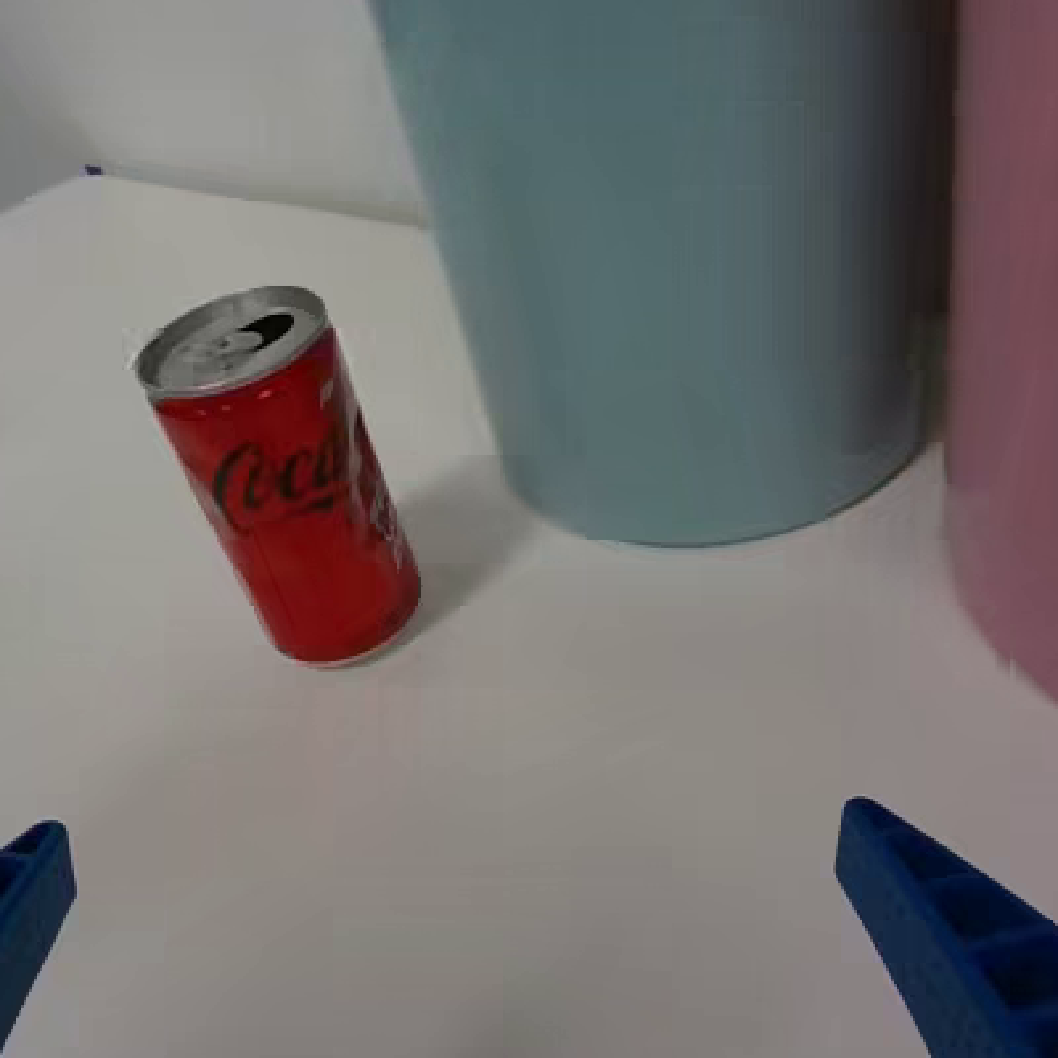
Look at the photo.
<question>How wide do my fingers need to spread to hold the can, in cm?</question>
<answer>~5.0 centimetres</answer>
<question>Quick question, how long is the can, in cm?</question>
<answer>~11.2 centimetres</answer>
